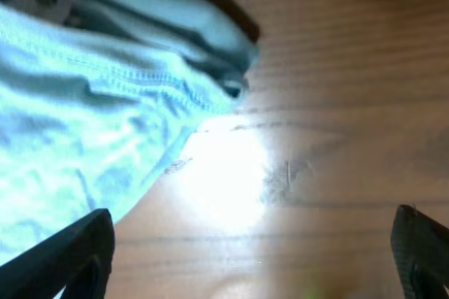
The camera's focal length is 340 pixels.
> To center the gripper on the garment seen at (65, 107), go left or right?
Going by the photo, left.
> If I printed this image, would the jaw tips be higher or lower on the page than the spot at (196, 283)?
The jaw tips are higher in the image.
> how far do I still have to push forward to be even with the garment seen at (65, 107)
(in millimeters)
About 80 mm.
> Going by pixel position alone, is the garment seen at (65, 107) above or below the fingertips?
In the 2D image, the garment seen at (65, 107) is above the fingertips.
